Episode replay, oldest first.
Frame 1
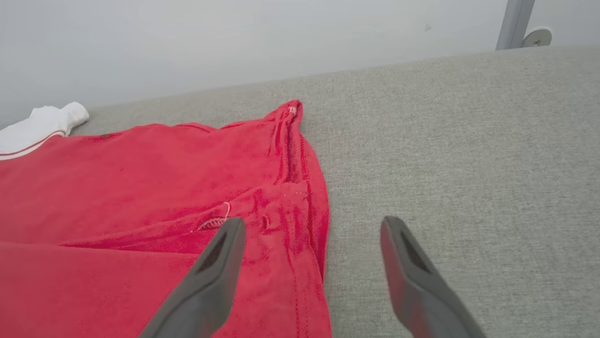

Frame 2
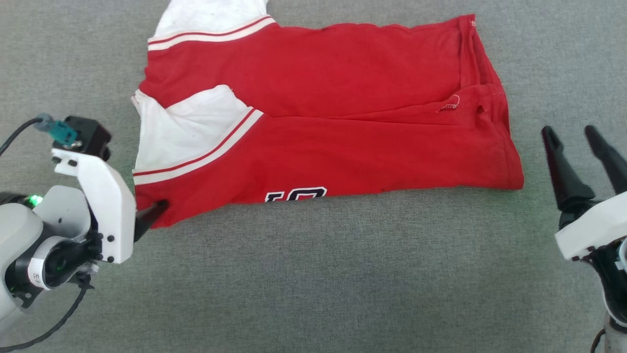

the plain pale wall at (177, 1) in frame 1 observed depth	45.5 cm
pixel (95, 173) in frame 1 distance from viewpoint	29.7 cm
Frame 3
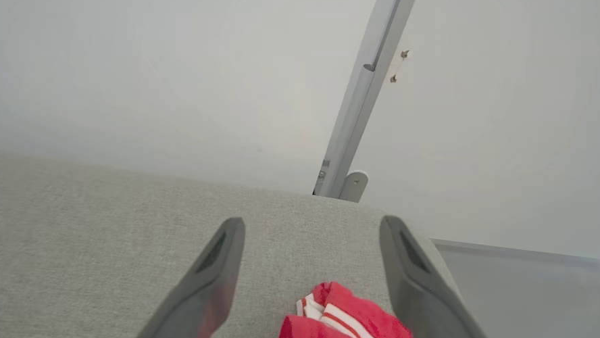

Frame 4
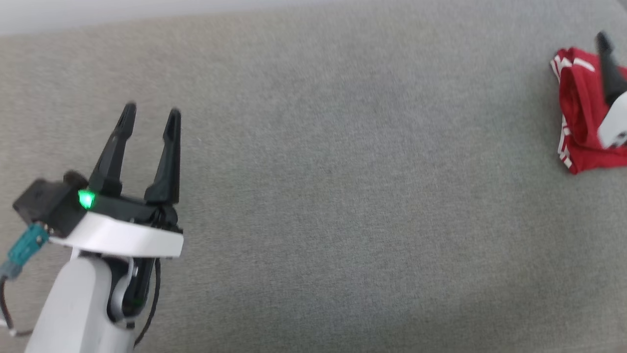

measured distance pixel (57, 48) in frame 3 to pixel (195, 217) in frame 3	28.2 cm
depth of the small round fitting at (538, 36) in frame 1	49.3 cm
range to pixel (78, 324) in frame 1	20.1 cm
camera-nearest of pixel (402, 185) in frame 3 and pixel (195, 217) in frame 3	Pixel (195, 217) in frame 3
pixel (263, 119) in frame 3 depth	50.8 cm
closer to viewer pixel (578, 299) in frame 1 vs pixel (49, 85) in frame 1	Pixel (578, 299) in frame 1
